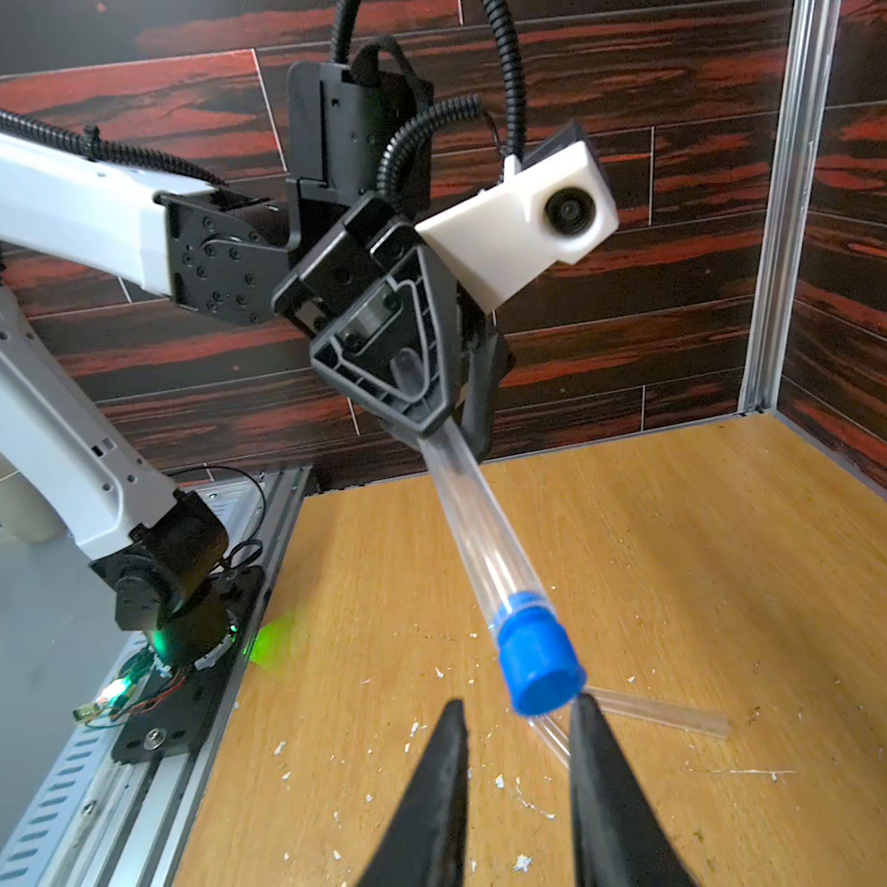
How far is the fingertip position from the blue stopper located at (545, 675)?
roughly 0.4 inches
